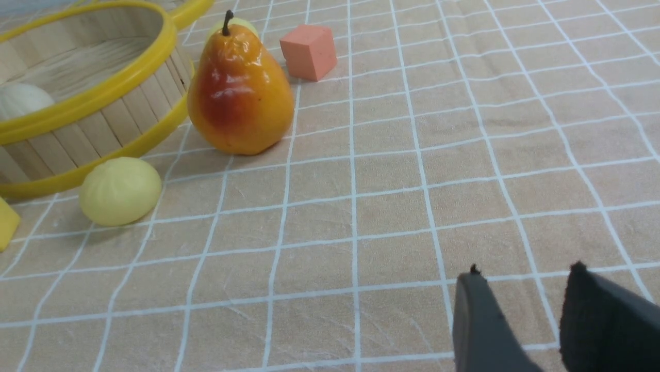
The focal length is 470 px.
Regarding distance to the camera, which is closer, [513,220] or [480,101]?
[513,220]

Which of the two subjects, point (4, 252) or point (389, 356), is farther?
point (4, 252)

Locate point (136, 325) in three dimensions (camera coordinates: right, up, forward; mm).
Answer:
(-116, -75, 269)

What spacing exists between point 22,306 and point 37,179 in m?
0.116

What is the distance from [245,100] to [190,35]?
0.295m

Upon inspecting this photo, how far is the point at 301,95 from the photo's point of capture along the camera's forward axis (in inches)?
16.38

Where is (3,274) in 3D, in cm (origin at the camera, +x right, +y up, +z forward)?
(-23.1, -5.4, 32.1)

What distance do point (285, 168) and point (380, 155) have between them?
0.071 m

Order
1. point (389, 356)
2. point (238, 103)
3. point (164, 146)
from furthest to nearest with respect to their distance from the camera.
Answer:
point (164, 146) → point (238, 103) → point (389, 356)

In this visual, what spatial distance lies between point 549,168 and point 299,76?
0.239 metres

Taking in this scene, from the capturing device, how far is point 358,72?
1.399 ft

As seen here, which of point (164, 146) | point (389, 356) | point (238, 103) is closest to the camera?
point (389, 356)

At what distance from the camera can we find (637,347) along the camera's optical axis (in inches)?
3.22

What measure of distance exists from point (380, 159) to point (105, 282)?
19.7cm

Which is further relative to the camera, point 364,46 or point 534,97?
point 364,46

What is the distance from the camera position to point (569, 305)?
10.6cm

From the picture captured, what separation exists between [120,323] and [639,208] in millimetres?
299

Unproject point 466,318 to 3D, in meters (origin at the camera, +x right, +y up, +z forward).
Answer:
(0.025, -0.025, 0.093)

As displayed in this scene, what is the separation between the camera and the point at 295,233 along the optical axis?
0.296 meters

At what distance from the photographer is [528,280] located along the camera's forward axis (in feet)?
0.788

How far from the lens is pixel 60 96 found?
44.0 cm

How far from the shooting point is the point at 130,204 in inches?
12.58

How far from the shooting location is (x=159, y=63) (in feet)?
1.243
